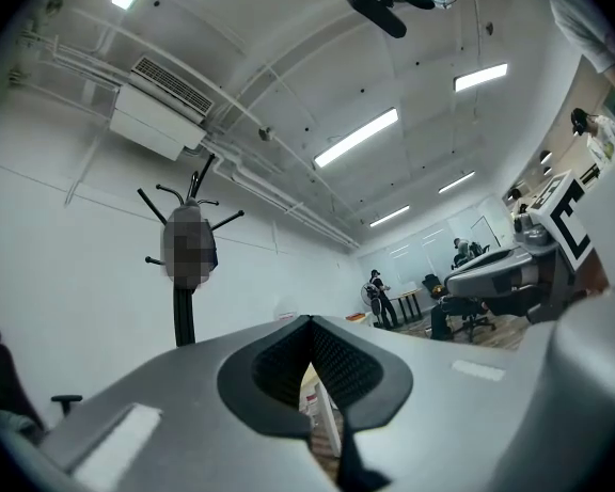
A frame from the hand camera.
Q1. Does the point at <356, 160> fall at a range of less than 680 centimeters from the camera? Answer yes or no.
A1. Yes.

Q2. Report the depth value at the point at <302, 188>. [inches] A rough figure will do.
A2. About 129 inches.

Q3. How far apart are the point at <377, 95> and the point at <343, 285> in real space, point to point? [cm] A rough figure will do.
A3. About 392 centimeters.

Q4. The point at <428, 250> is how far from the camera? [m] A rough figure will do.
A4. About 3.96 meters.

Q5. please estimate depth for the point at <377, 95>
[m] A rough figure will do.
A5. About 1.73 meters.

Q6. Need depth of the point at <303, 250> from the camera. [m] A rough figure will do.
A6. About 3.13 meters.

